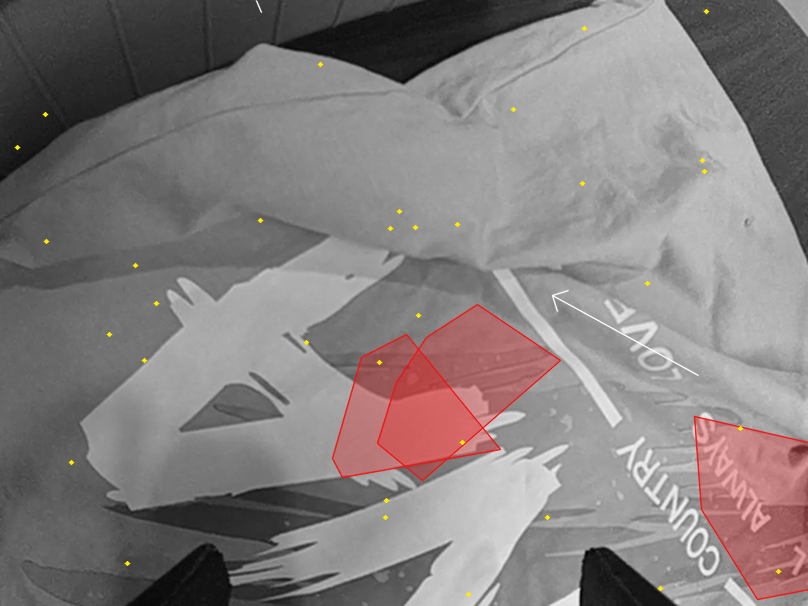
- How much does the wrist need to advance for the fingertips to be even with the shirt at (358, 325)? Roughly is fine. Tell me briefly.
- 68 mm.
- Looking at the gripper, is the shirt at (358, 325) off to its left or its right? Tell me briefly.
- For the shirt at (358, 325), it's left.
